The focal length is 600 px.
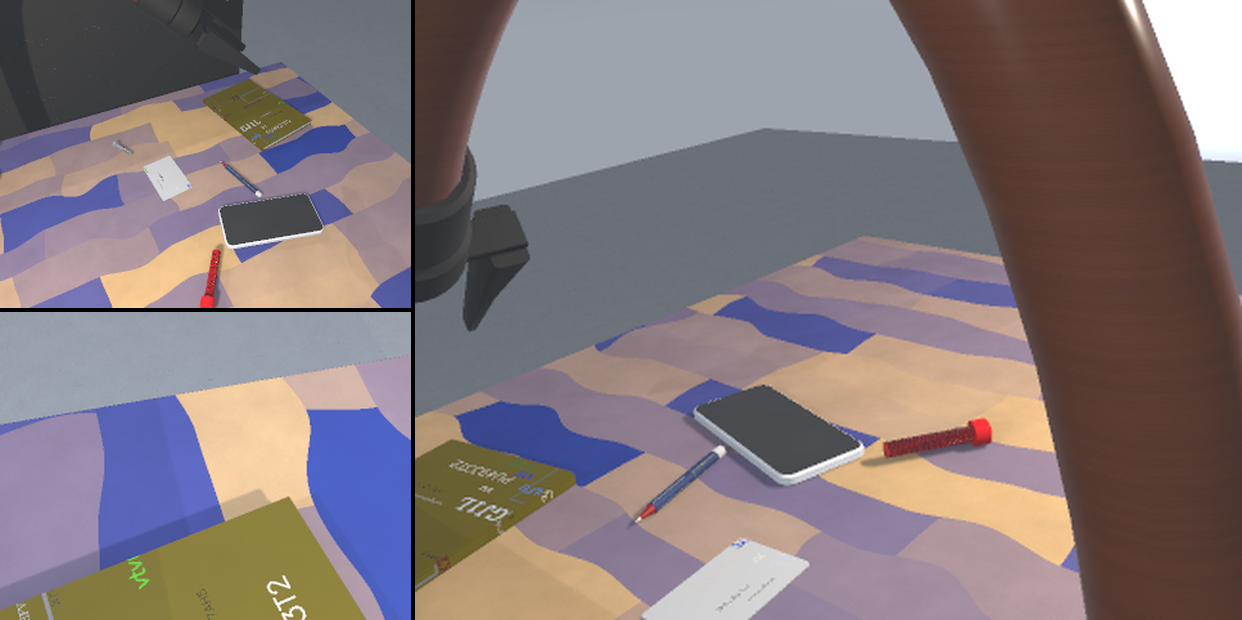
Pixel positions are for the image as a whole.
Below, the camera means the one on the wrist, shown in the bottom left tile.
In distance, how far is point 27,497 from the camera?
29.4 cm

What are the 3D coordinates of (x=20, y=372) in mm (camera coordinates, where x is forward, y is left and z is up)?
(1432, 442, 225)

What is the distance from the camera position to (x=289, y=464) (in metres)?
0.304

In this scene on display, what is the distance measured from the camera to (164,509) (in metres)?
0.289

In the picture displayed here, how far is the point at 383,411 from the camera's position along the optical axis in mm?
326

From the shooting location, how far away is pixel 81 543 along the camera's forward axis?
0.279 metres

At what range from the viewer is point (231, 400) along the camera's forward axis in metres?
0.330

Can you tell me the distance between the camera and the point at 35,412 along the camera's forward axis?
1.358 meters

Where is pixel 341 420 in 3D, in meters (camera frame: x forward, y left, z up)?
(0.322, -0.074, 0.025)

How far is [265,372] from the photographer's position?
56.40 inches

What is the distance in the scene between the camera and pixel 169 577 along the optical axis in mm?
259

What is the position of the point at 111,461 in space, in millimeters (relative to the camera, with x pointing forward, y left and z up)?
(306, 48, 3)
